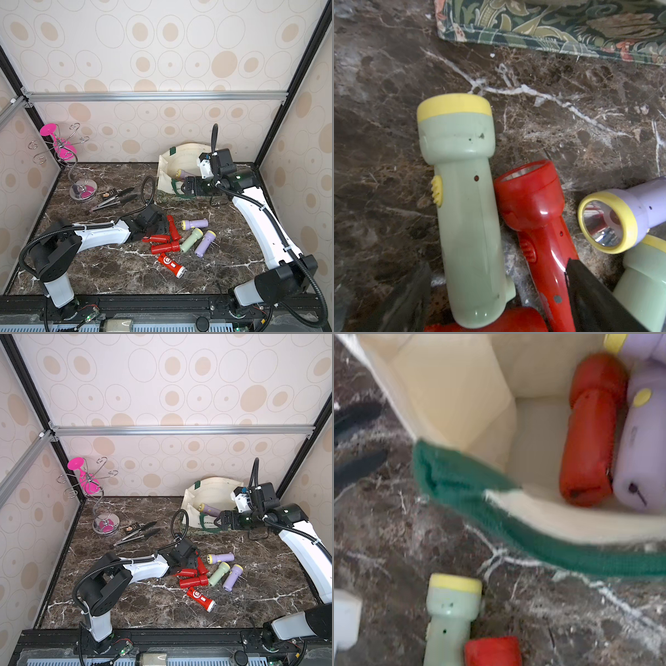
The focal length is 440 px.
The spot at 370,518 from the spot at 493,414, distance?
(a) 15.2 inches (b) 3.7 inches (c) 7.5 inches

c

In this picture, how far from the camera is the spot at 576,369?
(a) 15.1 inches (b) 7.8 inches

a

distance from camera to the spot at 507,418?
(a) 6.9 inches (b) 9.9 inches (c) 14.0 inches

c

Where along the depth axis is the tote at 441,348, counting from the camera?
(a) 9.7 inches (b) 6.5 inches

a

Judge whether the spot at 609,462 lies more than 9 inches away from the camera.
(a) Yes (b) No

a

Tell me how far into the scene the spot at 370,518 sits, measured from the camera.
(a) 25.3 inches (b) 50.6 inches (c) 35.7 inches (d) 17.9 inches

d

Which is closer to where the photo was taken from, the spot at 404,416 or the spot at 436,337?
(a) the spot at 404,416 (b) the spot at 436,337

a

